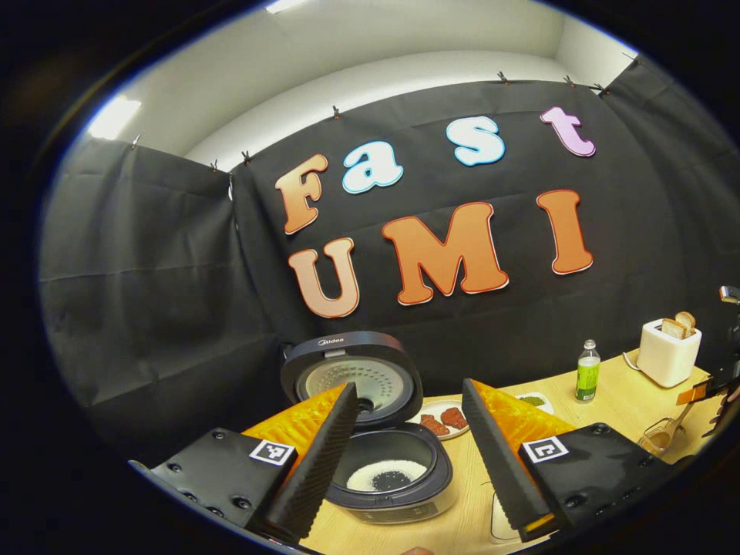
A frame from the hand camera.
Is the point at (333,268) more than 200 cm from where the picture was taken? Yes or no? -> No.
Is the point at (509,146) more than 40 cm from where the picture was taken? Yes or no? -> Yes.
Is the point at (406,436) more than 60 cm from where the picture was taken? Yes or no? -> No.
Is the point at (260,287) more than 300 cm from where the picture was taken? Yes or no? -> No.
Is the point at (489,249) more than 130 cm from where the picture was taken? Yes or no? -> No.
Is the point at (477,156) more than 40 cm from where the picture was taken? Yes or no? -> Yes.
